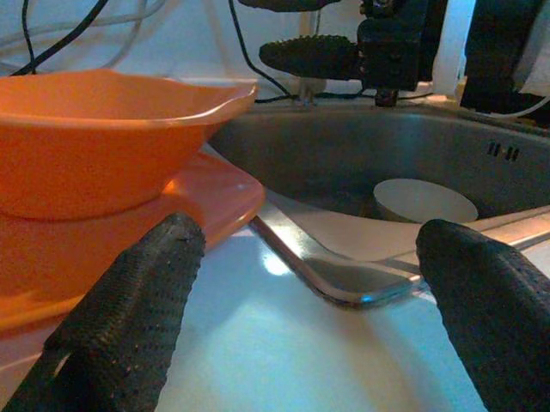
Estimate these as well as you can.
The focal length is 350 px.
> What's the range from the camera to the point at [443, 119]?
60.9 centimetres
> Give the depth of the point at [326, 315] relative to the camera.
13.1 centimetres
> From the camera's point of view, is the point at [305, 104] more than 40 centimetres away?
yes
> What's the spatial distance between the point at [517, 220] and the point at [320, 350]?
17.3 centimetres
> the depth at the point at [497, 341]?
6.6 centimetres
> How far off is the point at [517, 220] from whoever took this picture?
21.5 centimetres
